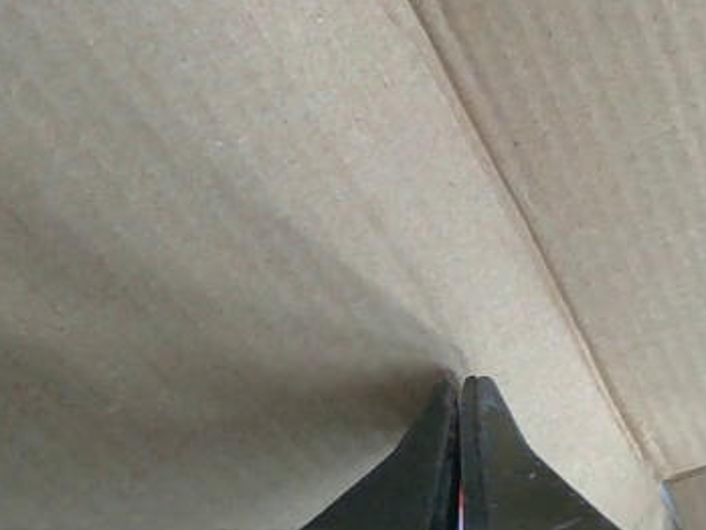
1. What's the camera's distance to the spot at (415, 498)? Answer in millimetres.
94
2. How much is the distance from the spot at (528, 142) to the spot at (415, 498)? Answer in millimetres.
62
3. Tell me the distance from the viewpoint to the spot at (528, 142). Answer in millimetres.
133
4. Please tell me the depth of the spot at (359, 255) as seen from the camera. Answer in millimetres.
136
5. is the camera less than 300 mm away from the spot at (656, 276)
yes
6. Distance of the spot at (195, 37) from the lens? Answer in millimetres.
116
7. Tell me the distance from the viewpoint to the spot at (658, 90). Answer in millimetres.
120
